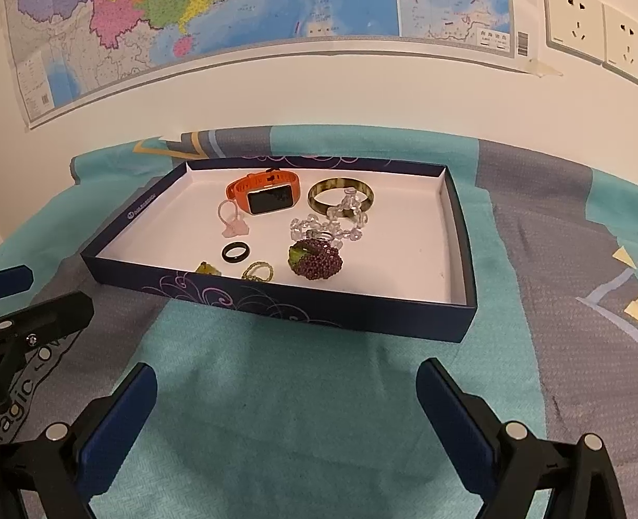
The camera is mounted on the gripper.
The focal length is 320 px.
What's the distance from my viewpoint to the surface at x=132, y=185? approximately 0.403 m
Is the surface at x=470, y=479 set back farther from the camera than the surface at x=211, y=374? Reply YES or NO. NO
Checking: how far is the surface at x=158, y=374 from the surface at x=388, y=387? approximately 0.134 m
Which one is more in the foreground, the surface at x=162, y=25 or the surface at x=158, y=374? the surface at x=158, y=374
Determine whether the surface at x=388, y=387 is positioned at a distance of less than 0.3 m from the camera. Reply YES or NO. YES
